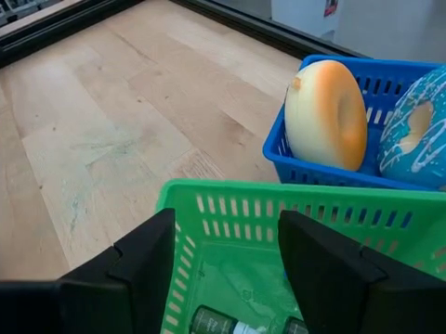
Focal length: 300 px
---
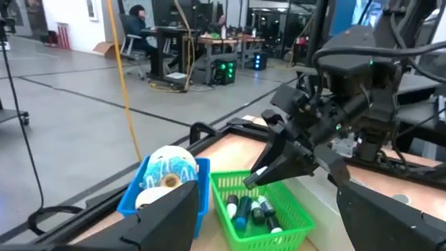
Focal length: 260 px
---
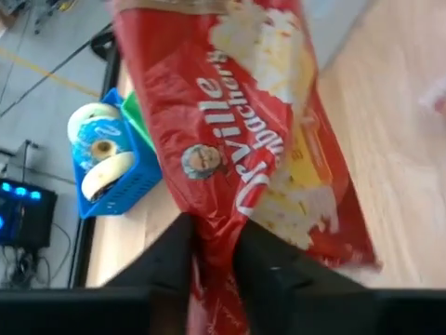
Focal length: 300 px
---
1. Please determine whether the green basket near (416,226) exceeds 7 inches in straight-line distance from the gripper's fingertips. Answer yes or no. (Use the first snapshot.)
No
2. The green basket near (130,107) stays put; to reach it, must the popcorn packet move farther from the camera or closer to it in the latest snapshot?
farther
